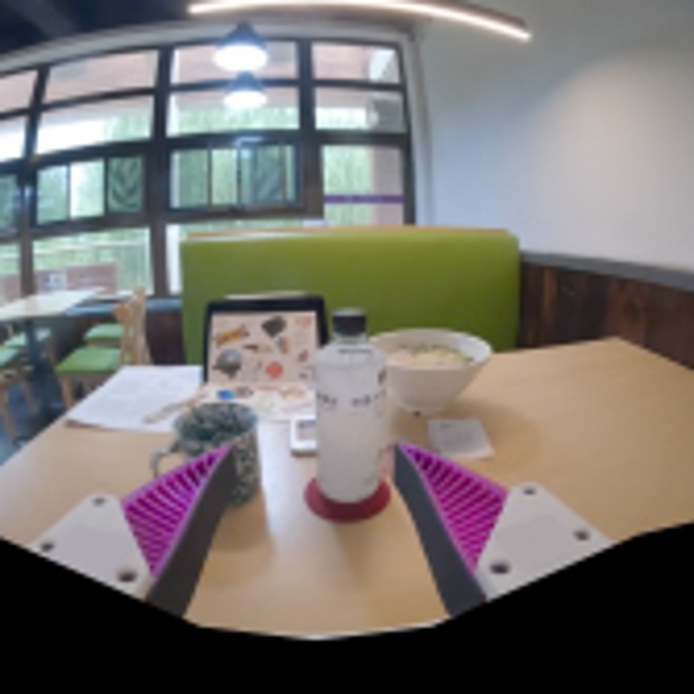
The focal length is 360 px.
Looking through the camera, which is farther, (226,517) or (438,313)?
(438,313)

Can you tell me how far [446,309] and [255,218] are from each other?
82.27 inches

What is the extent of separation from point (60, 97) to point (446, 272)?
3651 mm

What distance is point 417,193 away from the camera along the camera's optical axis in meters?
2.999

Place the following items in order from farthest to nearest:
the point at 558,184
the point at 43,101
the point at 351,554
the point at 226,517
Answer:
the point at 43,101 → the point at 558,184 → the point at 226,517 → the point at 351,554

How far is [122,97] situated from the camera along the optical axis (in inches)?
84.26

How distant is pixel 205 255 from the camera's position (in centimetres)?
120.8

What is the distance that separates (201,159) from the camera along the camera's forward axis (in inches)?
101.62

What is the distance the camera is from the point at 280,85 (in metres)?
2.530

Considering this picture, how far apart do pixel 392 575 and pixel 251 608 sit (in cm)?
11.9

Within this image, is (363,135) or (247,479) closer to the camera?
(247,479)

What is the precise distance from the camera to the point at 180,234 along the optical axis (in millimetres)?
2725

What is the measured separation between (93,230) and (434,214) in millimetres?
2943

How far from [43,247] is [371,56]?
356.1 cm

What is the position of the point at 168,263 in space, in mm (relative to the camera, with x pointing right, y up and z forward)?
(-1518, 687, 2771)

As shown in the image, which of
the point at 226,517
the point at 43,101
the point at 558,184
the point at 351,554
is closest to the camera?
the point at 351,554

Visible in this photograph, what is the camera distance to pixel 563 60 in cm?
92.0

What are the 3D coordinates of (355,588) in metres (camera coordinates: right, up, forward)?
(0.011, -0.200, 0.250)

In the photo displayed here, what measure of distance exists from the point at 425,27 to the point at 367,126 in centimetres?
113.2

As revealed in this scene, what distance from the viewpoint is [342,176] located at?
9.486 feet

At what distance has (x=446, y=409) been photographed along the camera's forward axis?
56.9cm

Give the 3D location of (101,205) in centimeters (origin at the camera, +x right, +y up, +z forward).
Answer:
(-208.8, 116.7, 240.6)

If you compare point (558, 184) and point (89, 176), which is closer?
point (558, 184)
